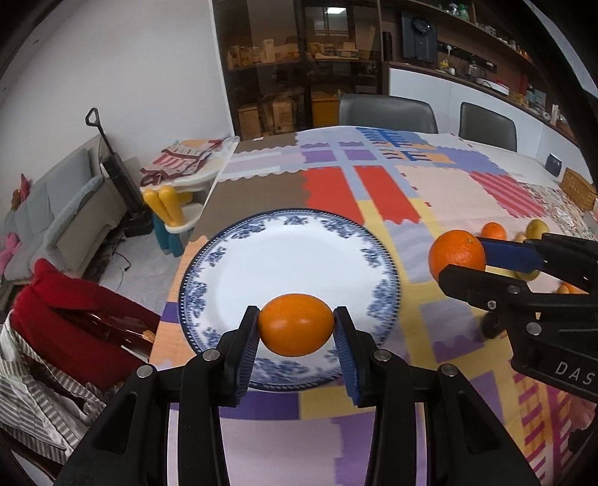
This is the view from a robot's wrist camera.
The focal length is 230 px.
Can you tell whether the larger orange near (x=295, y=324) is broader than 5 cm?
no
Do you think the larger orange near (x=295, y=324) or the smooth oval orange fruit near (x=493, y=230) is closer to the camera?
the larger orange
